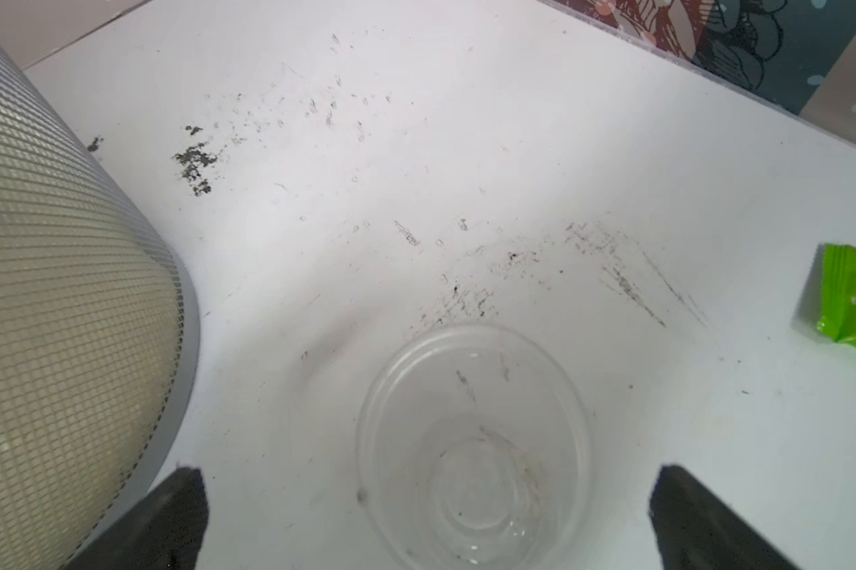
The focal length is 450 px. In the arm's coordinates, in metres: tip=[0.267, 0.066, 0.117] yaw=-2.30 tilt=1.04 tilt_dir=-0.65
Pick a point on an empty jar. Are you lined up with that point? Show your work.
Empty jar: at (474, 449)
Where the gripper would land if it went straight down: (467, 517)
Gap right in the image ≈ 0.004 m
Gap up in the image ≈ 0.025 m
Image right, in the arm's axes = (cos(yaw), sin(yaw)) = (cos(-2.30), sin(-2.30)) = (-0.666, -0.746)
Image up, in the arm's axes = (-sin(yaw), cos(yaw)) = (0.746, -0.666)
Move = gap right × image right + gap up × image up = 0.004 × (-0.666, -0.746) + 0.025 × (0.746, -0.666) = (0.016, -0.020) m
Target = tip + move = (0.267, 0.066) + (0.016, -0.020) = (0.283, 0.046) m
Distance to move = √(0.016² + (-0.020)²) = 0.026 m
Lined up (within 0.02 m)? 0.026 ≥ 0.02, so no
